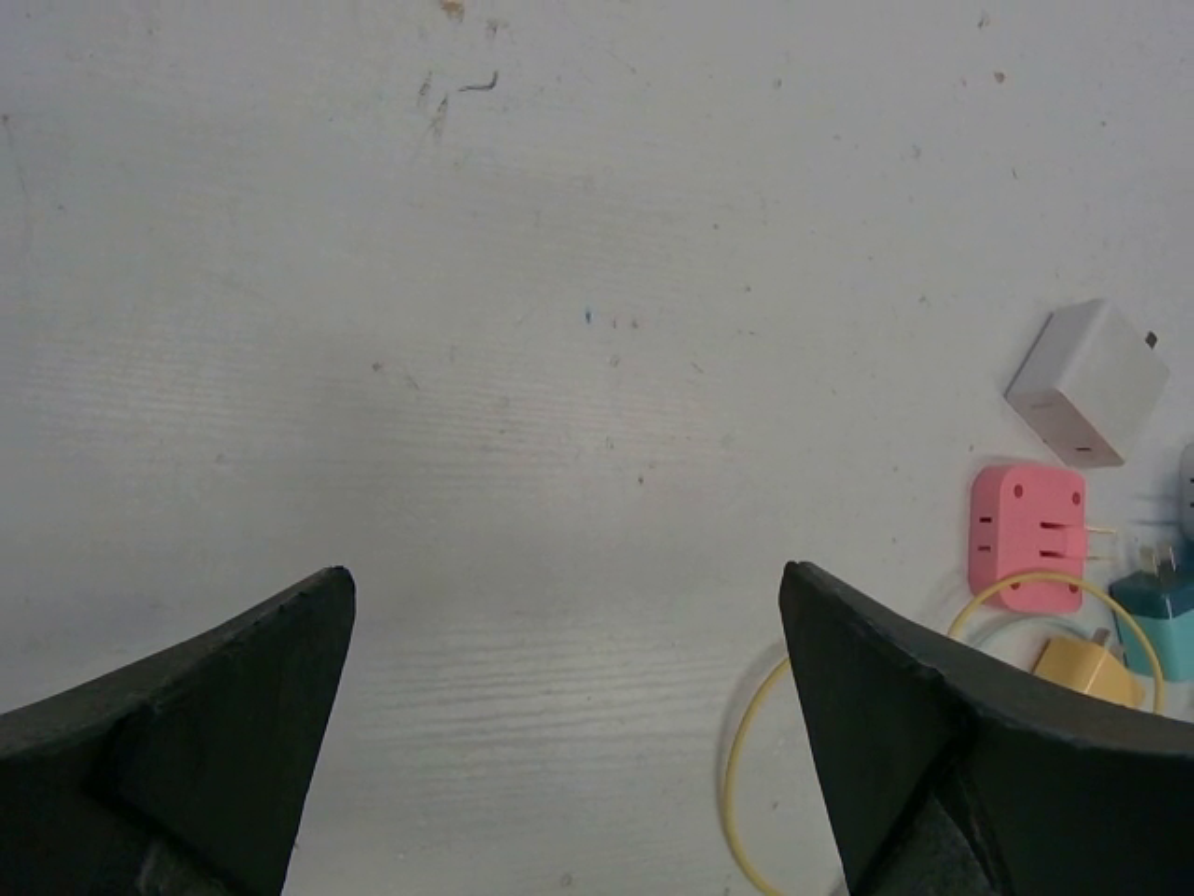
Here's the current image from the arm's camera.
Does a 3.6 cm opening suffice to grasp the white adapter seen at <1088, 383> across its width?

no

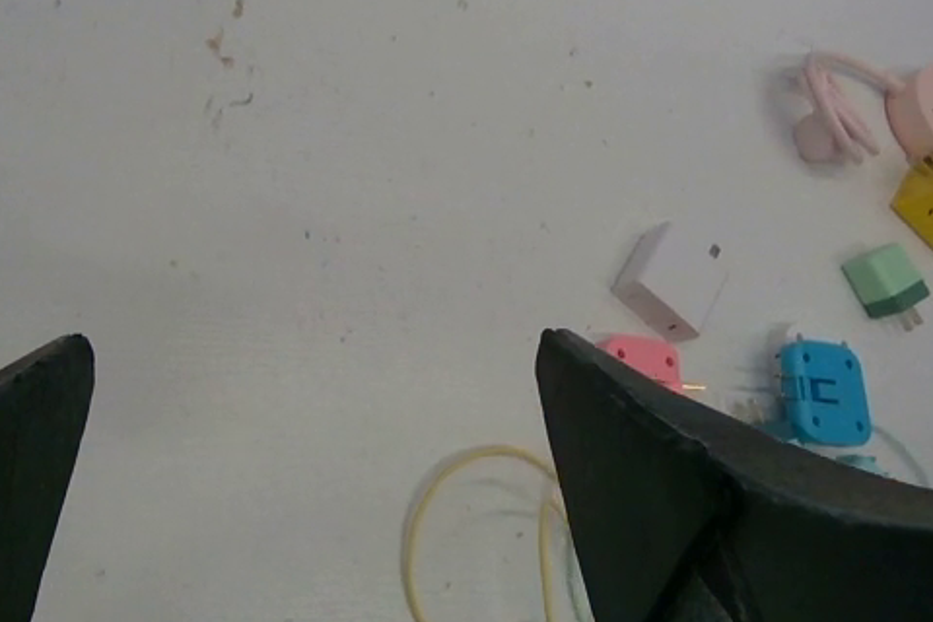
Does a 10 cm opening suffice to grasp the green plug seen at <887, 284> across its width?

yes

